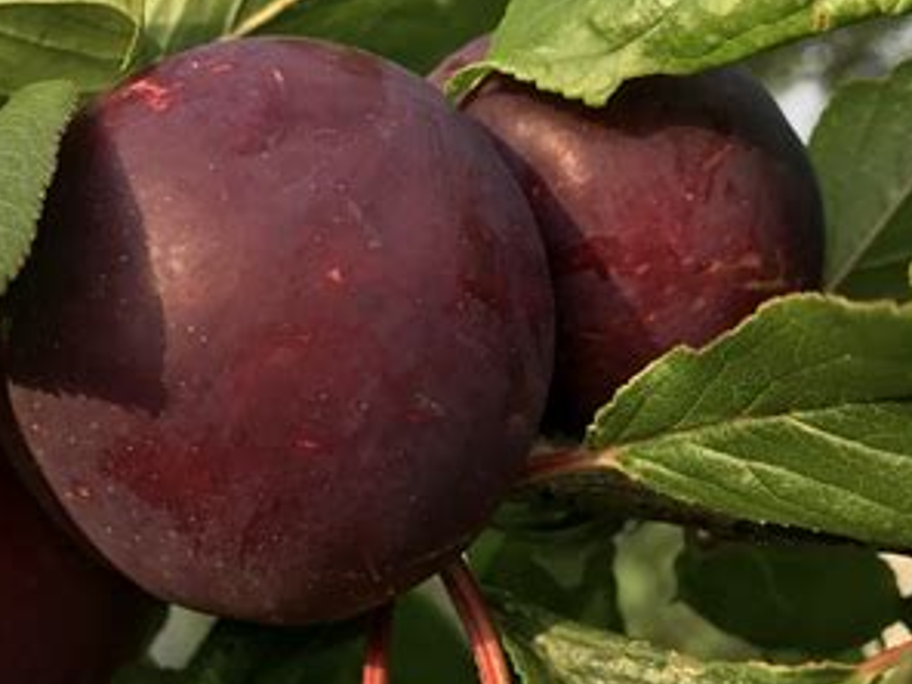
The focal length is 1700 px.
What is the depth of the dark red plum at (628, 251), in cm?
15.9
